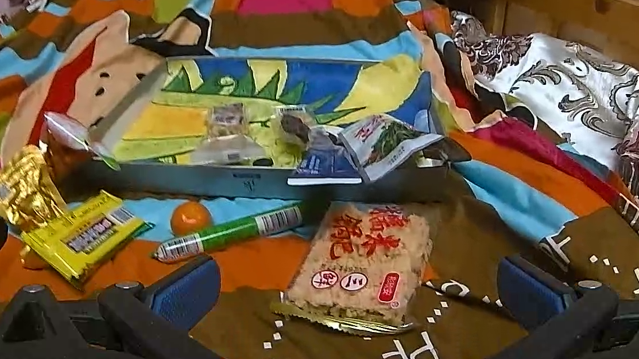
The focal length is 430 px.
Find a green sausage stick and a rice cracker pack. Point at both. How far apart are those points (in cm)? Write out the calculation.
Green sausage stick: pixel (233, 230), depth ≈ 30.4 cm
Rice cracker pack: pixel (363, 266), depth ≈ 25.5 cm
Offset across the image ≈ 9.5 cm
Depth offset = 30.4 - 25.5 = 4.9 cm
Total distance = √(offset across the image² + depth offset²) = √(9.5² + 4.9²) = 10.7 cm
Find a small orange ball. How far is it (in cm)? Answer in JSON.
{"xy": [190, 215], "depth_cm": 31.4}
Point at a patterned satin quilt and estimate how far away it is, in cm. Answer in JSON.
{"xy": [584, 88], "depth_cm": 41.7}
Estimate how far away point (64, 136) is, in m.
0.293
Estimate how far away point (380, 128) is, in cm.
35.7
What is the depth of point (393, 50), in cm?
60.8
